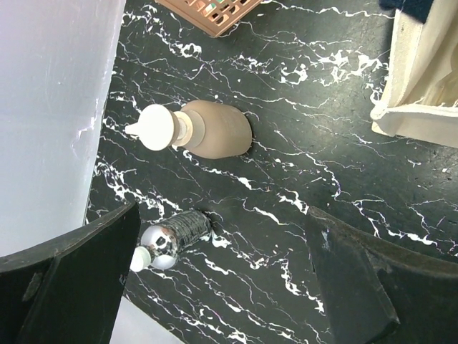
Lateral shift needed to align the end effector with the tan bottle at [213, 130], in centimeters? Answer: 1.2 centimeters left.
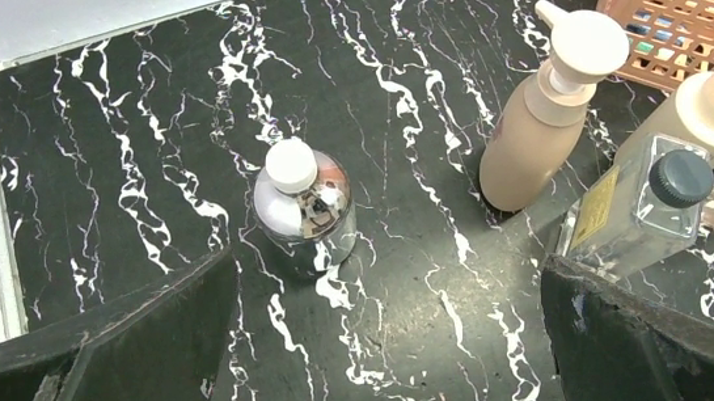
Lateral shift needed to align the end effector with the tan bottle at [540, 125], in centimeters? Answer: 10.7 centimeters right.
